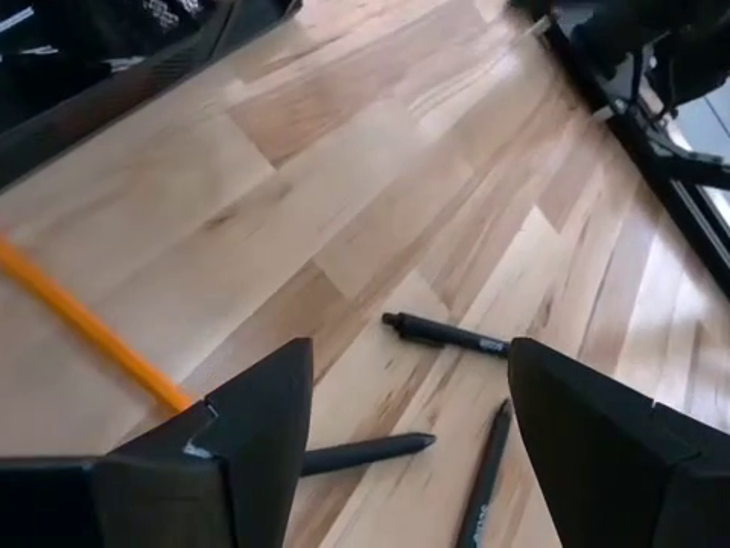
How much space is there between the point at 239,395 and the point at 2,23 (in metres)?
0.191

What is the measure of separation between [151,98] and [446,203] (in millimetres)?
179

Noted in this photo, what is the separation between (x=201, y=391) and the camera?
195 millimetres

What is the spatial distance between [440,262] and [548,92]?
25.6cm

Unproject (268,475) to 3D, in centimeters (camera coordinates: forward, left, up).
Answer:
(7.2, 1.4, -3.0)

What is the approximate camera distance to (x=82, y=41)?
0.653 feet

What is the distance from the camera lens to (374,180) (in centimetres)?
28.7

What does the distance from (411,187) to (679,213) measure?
38.3 centimetres

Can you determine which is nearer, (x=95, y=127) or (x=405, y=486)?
(x=95, y=127)

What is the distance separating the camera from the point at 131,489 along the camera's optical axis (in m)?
0.037

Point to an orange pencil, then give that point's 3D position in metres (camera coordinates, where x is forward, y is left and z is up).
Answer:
[32, 282], at (0.174, 0.116, -0.003)

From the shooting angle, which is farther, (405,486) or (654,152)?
(654,152)

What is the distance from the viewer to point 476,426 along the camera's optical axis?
27.1 cm

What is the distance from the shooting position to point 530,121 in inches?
16.30

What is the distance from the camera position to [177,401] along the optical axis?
188 mm

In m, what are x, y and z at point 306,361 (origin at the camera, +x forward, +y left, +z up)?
(0.094, 0.011, -0.017)

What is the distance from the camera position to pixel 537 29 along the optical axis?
469 mm
